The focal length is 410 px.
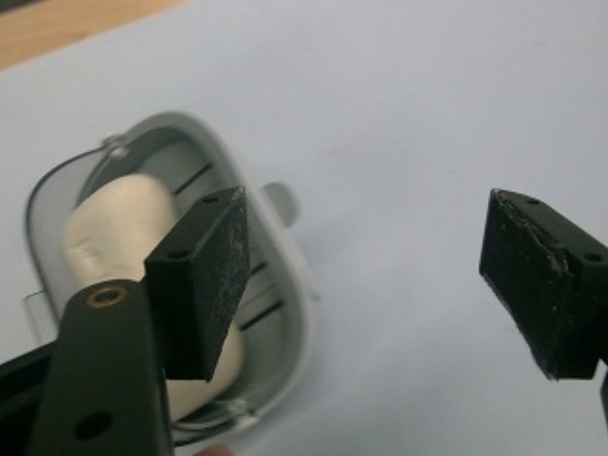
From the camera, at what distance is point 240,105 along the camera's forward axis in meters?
0.24

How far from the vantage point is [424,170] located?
22.5 centimetres

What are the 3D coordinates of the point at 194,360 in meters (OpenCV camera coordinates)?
(-0.021, 0.025, 0.081)

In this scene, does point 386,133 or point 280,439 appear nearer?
point 280,439

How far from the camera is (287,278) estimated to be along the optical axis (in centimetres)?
16.8

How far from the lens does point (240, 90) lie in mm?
243

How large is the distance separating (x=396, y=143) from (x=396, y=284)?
0.08 metres

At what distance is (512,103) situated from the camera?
238 millimetres

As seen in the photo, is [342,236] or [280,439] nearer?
[280,439]

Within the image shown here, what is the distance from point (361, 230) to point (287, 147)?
0.06 meters

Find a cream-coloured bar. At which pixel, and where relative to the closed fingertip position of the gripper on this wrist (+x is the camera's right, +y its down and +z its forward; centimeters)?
(113, 227), offset (-8.4, 0.4, 5.0)

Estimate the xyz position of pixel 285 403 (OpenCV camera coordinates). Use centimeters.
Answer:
(-0.8, 8.1, 19.0)

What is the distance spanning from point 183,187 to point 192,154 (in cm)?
1.5

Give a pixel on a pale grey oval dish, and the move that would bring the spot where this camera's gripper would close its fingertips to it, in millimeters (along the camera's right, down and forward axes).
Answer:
(272, 255), offset (-27, 16, 63)

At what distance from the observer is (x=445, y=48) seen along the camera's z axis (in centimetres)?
25.2

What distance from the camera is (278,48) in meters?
0.25

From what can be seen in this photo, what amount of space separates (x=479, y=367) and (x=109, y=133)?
0.751 ft

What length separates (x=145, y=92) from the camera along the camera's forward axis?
243mm

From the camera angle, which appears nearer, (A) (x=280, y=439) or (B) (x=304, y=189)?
(A) (x=280, y=439)
